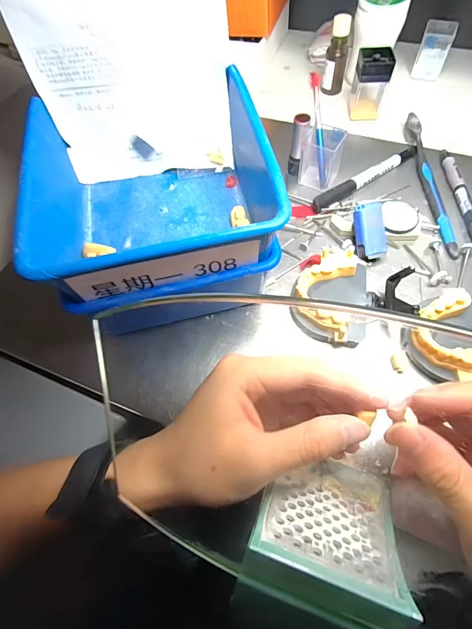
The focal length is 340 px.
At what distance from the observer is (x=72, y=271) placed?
18.9 cm

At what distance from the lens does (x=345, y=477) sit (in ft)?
0.717

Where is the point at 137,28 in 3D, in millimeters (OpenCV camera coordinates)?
(-73, -211, 251)

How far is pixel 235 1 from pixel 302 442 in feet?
1.571

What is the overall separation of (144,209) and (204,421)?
0.617 ft

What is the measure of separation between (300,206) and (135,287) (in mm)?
199

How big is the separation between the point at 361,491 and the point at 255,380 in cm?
10.8

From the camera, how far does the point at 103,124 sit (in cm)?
29.0

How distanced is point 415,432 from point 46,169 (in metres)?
0.294

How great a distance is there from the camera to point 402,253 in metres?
0.308

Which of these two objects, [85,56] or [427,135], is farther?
[427,135]

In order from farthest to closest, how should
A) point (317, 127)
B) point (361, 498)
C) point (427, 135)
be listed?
point (427, 135)
point (317, 127)
point (361, 498)

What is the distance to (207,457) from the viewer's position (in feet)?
0.575

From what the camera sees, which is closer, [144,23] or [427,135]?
[144,23]

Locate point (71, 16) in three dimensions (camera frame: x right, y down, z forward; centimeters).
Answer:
(-11.4, -20.6, 23.7)

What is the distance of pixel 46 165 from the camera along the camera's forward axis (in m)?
0.253

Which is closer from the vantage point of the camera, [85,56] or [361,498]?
[361,498]

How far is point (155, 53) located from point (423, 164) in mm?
273

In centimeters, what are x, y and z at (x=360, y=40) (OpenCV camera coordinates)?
(14.5, -31.9, 39.6)

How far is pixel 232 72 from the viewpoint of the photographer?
0.269 metres

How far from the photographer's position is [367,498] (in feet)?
0.695

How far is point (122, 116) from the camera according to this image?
11.38 inches

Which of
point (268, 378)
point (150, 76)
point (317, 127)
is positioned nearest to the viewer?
point (268, 378)
